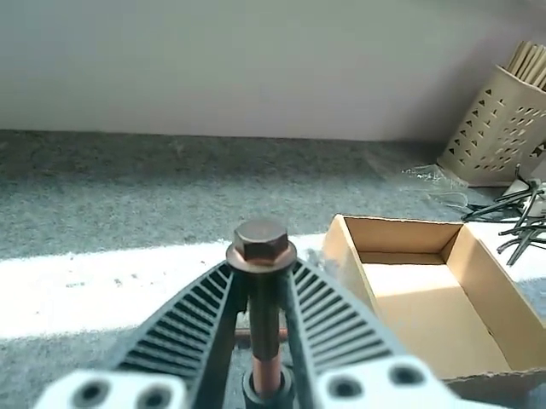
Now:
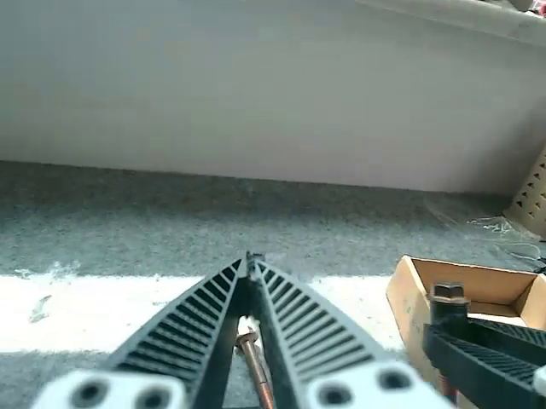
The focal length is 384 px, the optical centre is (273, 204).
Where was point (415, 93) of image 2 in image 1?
[350, 38]
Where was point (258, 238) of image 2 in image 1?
[188, 202]
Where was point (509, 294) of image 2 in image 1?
[437, 243]
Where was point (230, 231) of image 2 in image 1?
[157, 196]
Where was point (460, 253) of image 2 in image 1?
[394, 204]
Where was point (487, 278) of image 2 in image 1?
[417, 230]
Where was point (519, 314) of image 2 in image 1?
[445, 262]
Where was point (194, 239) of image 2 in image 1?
[114, 208]
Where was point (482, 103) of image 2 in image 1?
[418, 49]
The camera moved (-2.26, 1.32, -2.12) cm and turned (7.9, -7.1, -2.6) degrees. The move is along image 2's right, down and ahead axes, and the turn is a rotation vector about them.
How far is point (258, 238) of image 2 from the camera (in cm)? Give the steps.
Match in image 1: (188, 202)
Lens distortion: small
Without the rotation = (188, 202) rotated by (-7.9, 7.1, 2.6) degrees = (235, 252)
Disparity in x = 235 − 258 = -23 px
Pixels from centre = 235 − 273 = -38 px
Depth = (focal length × move right − pixels from centre × move ahead) ÷ disparity = (384 × (-2.26) − (-38) × (-2.12)) ÷ (-23) = (-867.84 − 80.56) ÷ (-23) = -948.4 ÷ (-23) = 41.2 cm
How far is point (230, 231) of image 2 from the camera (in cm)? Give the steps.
Match in image 1: (157, 196)
Lens distortion: small
Without the rotation = (157, 196) rotated by (-7.9, 7.1, 2.6) degrees = (206, 245)
Disparity in x = 206 − 230 = -24 px
Pixels from centre = 206 − 273 = -67 px
Depth = (focal length × move right − pixels from centre × move ahead) ÷ disparity = (384 × (-2.26) − (-67) × (-2.12)) ÷ (-24) = (-867.84 − 142.04) ÷ (-24) = -1009.88 ÷ (-24) = 42.1 cm
